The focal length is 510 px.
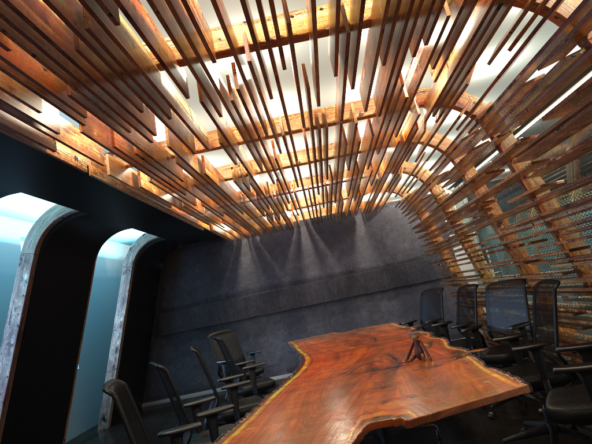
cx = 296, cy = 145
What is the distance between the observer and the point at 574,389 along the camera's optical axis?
3.32 meters

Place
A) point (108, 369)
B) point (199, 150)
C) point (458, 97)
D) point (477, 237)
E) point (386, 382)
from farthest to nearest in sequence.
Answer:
point (477, 237), point (108, 369), point (199, 150), point (458, 97), point (386, 382)

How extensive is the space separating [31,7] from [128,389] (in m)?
2.50

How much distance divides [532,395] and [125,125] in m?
3.87

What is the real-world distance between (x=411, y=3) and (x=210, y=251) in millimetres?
9233

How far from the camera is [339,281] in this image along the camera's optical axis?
1077 centimetres

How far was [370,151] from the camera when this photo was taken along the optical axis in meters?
6.09

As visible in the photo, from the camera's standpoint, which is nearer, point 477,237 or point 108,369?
point 108,369

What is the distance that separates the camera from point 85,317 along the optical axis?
7.76m

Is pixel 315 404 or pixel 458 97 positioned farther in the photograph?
pixel 458 97

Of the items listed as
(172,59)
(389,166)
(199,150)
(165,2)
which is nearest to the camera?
(165,2)

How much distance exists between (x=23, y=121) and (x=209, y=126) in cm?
271

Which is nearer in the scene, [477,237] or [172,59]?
[172,59]

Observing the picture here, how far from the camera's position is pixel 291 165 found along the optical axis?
574 centimetres

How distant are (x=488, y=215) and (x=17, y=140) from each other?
4909 mm

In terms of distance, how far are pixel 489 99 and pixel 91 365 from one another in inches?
337

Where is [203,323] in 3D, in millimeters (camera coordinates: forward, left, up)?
(10703, 1959, -3747)

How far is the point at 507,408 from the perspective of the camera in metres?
5.23

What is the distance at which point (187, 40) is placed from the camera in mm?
2737

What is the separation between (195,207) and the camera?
7.03 m

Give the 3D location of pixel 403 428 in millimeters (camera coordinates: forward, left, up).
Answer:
(4748, -1010, -2642)

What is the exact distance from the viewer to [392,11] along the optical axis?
295cm

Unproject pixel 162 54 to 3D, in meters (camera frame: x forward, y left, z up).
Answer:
(2.93, 0.77, 0.53)
